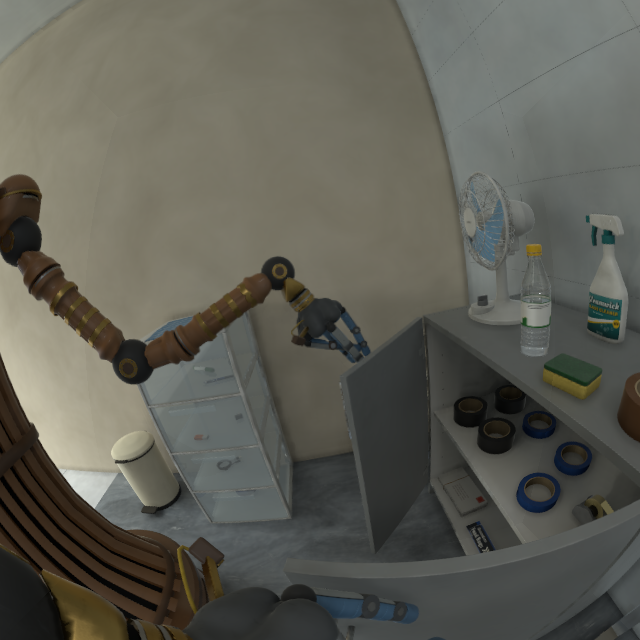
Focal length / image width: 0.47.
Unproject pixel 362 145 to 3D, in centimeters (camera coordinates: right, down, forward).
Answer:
(17.9, -73.6, 110.9)

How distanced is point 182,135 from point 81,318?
95.7 cm

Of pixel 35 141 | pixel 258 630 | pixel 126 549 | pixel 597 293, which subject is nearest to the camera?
pixel 258 630

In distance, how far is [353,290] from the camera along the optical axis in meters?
1.265

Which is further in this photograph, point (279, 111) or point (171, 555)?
point (279, 111)

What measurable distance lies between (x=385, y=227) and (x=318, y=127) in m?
0.519

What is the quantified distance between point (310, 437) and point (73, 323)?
3.954ft

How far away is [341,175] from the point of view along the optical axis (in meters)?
1.139

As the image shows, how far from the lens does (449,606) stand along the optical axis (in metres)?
0.201

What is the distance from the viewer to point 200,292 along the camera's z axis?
1226mm

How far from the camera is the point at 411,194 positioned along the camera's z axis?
46.16 inches

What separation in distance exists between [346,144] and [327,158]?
10.5 cm

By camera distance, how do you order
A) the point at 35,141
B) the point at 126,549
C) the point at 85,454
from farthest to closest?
the point at 85,454 > the point at 35,141 > the point at 126,549

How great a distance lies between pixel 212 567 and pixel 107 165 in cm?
157.3

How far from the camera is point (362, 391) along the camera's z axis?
650mm

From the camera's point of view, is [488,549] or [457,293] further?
[457,293]

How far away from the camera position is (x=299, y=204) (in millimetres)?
1161

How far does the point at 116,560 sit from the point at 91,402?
1131 millimetres

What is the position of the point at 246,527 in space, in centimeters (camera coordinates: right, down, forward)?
(-32.1, 90.8, 106.6)

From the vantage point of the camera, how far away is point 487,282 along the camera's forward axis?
1.112 metres

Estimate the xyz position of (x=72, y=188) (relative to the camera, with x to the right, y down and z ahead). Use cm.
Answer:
(-124.6, -66.2, 104.1)

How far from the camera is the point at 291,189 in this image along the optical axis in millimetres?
1143

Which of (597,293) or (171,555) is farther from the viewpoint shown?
(171,555)
